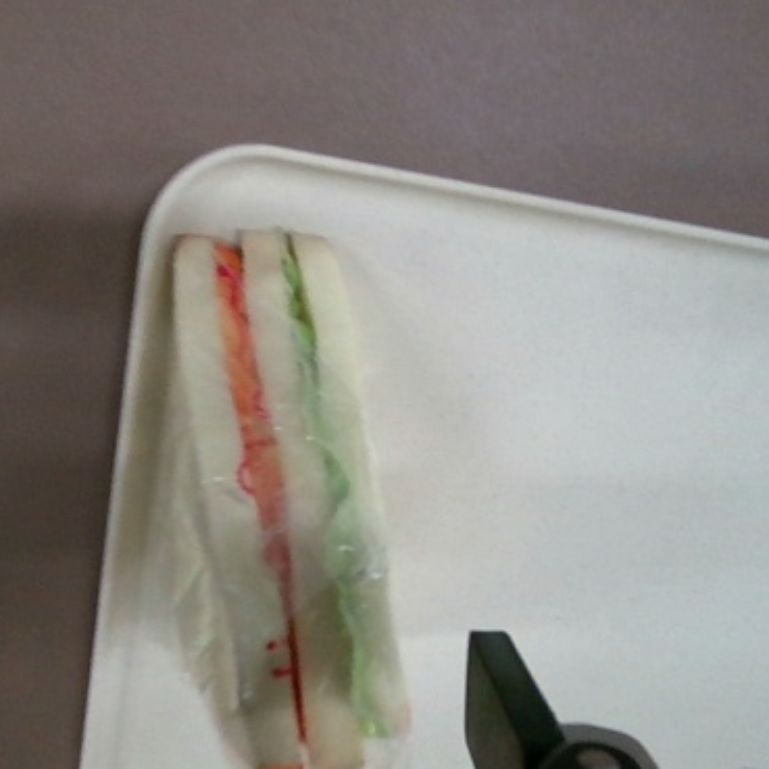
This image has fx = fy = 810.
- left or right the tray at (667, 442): Right
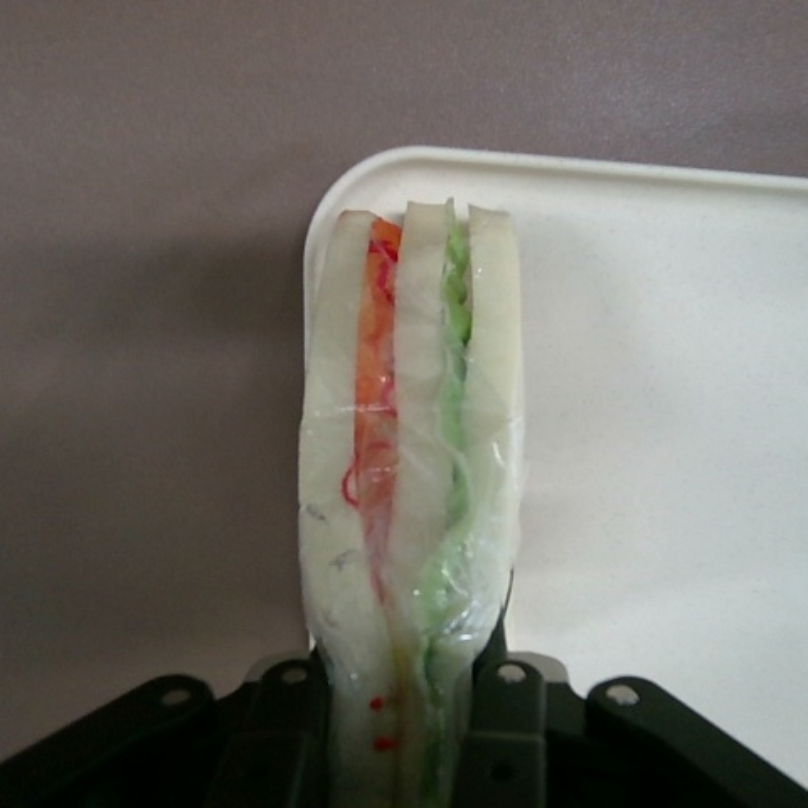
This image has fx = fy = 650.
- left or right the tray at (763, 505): Right
